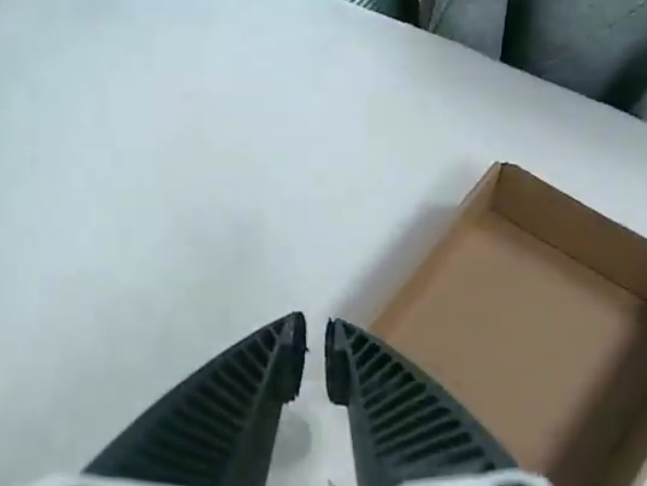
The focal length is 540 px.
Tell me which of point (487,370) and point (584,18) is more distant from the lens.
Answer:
Point (584,18), I'd say.
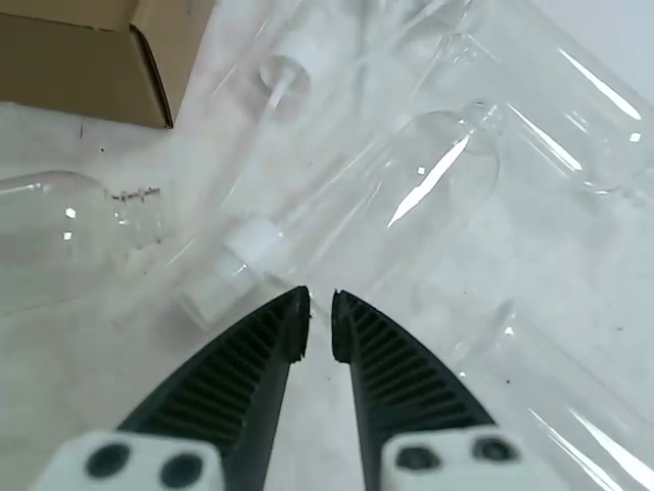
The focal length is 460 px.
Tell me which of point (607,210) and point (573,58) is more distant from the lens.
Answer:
Point (573,58), I'd say.
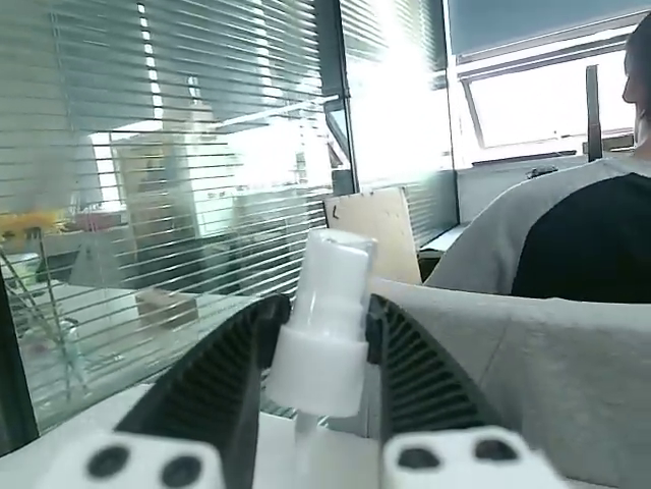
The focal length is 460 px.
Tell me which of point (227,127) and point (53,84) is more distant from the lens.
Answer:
Point (227,127), I'd say.
